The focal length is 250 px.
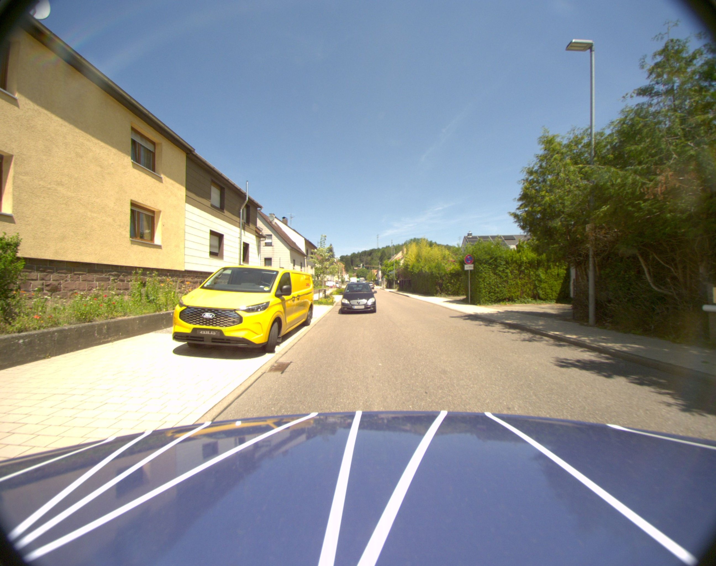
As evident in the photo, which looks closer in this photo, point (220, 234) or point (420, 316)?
point (420, 316)

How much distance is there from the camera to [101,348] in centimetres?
548

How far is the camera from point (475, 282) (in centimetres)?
1452

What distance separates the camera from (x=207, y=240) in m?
13.5

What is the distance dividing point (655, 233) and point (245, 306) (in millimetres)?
8510

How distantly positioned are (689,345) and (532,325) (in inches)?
131

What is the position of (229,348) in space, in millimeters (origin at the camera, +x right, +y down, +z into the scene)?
(-2434, 1170, 4696)

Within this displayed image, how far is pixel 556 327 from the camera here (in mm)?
7790

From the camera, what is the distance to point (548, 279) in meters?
13.9

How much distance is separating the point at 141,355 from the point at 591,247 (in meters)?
11.1

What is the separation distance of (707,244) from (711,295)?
0.97 m

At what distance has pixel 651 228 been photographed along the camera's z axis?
529 centimetres

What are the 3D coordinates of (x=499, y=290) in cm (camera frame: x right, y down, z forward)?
(785, 26, 1409)

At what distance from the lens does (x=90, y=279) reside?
25.6ft

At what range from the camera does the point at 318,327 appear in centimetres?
974

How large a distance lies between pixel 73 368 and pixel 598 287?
1240 cm

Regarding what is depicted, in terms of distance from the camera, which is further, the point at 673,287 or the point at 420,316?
the point at 420,316

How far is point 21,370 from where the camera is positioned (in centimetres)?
419

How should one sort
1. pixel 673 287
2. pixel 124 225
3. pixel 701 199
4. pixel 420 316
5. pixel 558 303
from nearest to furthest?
pixel 701 199 < pixel 673 287 < pixel 124 225 < pixel 420 316 < pixel 558 303

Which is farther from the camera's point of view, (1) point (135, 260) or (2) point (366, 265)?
(2) point (366, 265)

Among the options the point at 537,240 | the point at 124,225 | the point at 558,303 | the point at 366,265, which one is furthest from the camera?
the point at 366,265

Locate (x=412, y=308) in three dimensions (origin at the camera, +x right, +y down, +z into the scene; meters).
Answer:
(3.21, 1.34, 15.18)

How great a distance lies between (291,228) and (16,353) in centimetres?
3562
